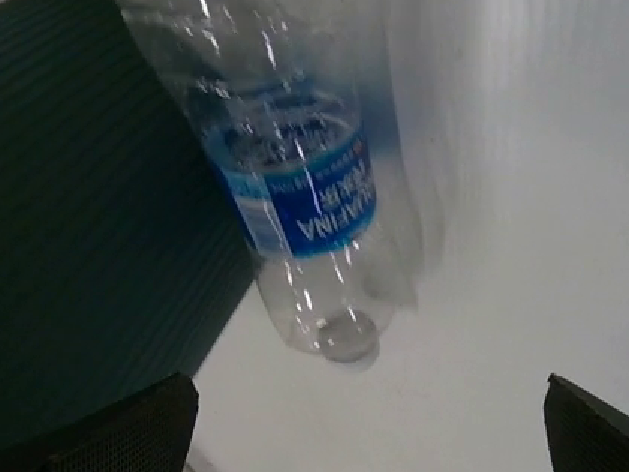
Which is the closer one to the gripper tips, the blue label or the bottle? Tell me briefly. The blue label.
